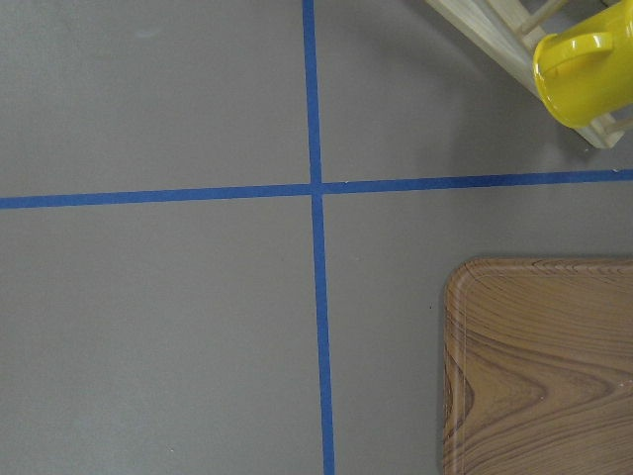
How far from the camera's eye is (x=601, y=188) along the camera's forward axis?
16.02 inches

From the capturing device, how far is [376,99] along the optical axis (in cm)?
40.3

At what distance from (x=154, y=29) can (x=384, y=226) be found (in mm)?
264

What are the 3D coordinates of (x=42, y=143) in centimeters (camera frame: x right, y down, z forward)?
(-24.2, -8.4, 40.4)

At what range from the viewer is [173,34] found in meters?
0.400

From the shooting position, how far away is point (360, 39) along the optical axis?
400mm

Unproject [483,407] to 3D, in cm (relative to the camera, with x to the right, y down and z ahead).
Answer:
(14.6, 14.7, 40.2)

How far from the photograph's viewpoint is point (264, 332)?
0.414 meters

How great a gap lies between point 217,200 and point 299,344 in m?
0.149

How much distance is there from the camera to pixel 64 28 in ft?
1.311

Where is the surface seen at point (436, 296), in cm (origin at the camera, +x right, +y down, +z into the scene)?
(10.8, 5.1, 41.2)

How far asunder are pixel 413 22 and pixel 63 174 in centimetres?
33.5

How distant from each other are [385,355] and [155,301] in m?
0.212

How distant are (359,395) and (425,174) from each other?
207 mm

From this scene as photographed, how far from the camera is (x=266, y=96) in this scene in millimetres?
402

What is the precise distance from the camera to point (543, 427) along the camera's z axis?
0.402 metres

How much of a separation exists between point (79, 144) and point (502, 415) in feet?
1.448

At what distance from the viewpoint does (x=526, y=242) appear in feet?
1.341
